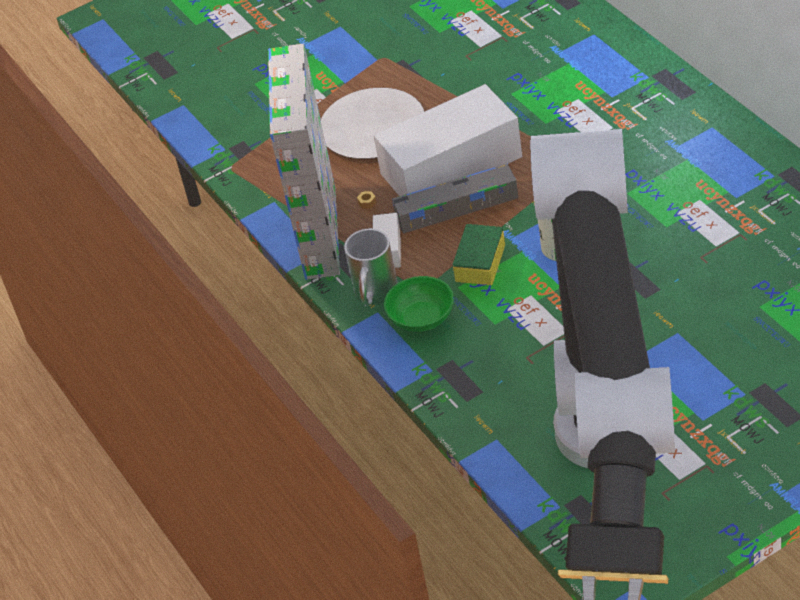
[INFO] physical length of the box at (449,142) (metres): 0.24
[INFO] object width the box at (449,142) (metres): 0.12
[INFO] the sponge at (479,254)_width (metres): 0.07
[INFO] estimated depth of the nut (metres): 3.12
